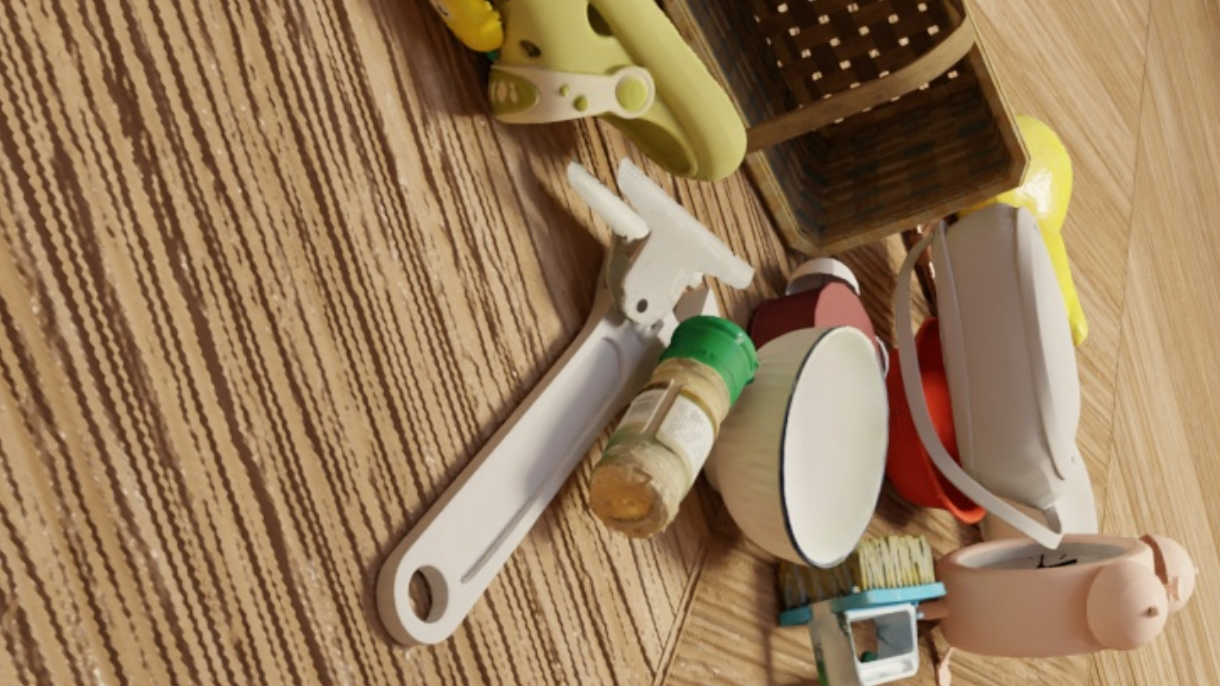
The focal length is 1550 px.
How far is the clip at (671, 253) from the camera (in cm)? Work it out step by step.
Opposite edges: (573, 161), (645, 327)
Physical span: about 8.1 cm
Apparent span = sqrt((645 - 573)^2 + (327 - 161)^2) = 181 px
Distance = focal length * physical span / apparent span = 1550 * 8.1 / 181 = 69.4 cm
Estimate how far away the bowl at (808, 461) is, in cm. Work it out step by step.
Opposite edges: (802, 328), (803, 565)
Physical span: about 11.6 cm
Apparent span = sqrt((803 - 802)^2 + (565 - 328)^2) = 237 px
Distance = focal length * physical span / apparent span = 1550 * 11.6 / 237 = 75.9 cm
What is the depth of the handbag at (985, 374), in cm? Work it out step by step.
Opposite edges: (993, 202), (1050, 549)
Physical span: about 22.3 cm
Apparent span = sqrt((1050 - 993)^2 + (549 - 202)^2) = 352 px
Distance = focal length * physical span / apparent span = 1550 * 22.3 / 352 = 98.2 cm
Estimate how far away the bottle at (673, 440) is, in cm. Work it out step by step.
Opposite edges: (730, 321), (613, 528)
Physical span: about 10.3 cm
Apparent span = sqrt((730 - 613)^2 + (528 - 321)^2) = 238 px
Distance = focal length * physical span / apparent span = 1550 * 10.3 / 238 = 67.1 cm
